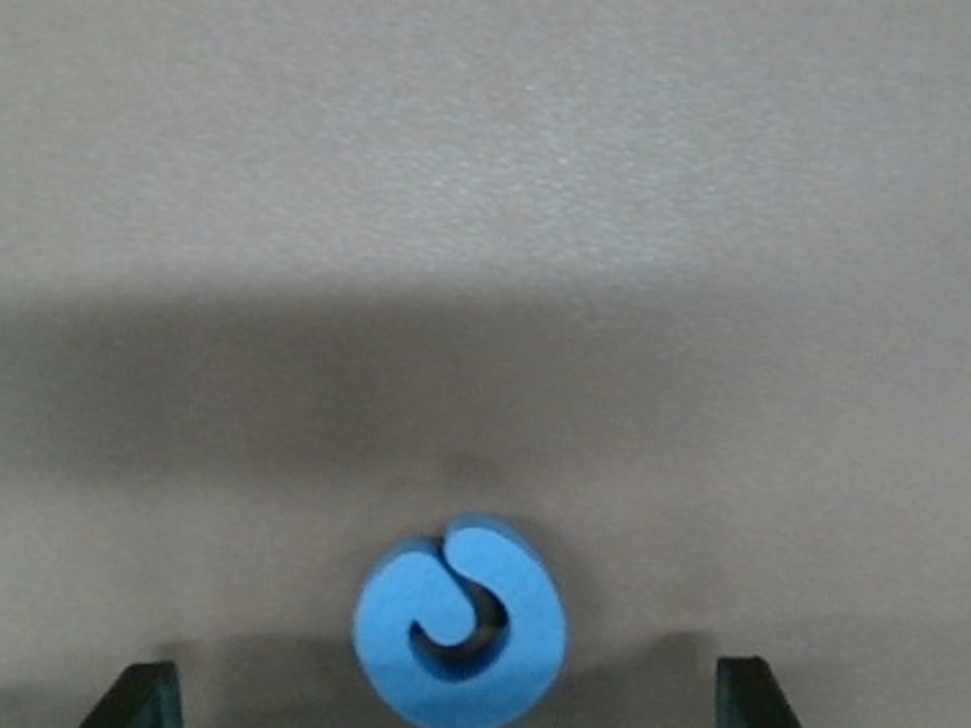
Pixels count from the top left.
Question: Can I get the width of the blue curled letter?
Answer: Approximately 0.030 m.

